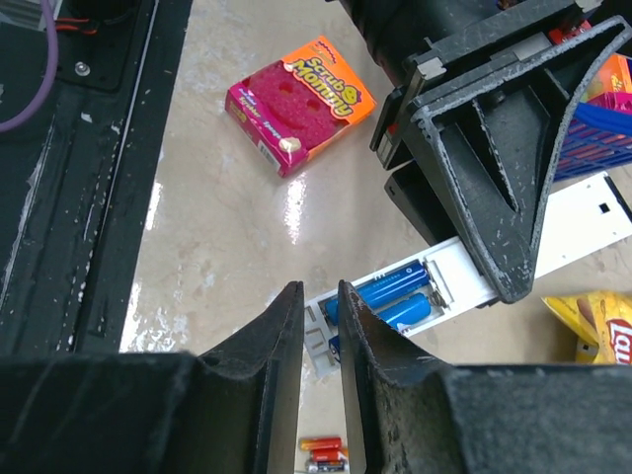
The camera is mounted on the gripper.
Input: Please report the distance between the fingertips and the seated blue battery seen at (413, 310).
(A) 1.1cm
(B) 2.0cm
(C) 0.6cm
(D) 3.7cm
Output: (D)
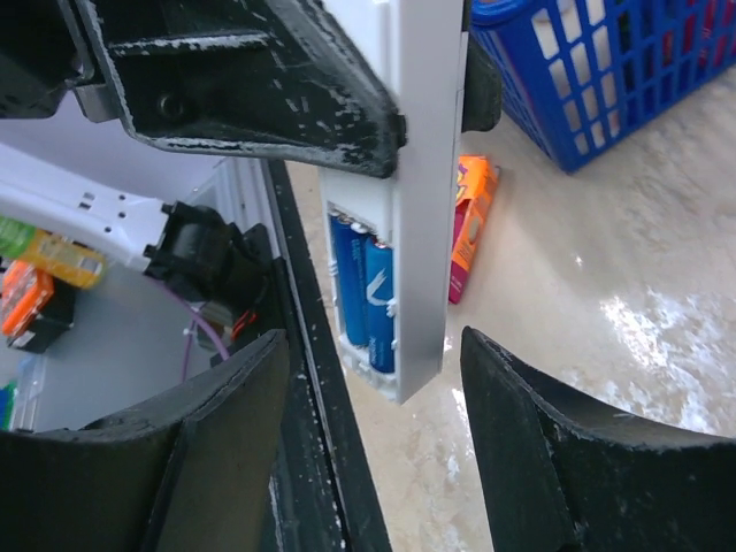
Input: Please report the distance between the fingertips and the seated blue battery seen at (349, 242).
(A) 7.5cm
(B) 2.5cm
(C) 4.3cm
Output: (C)
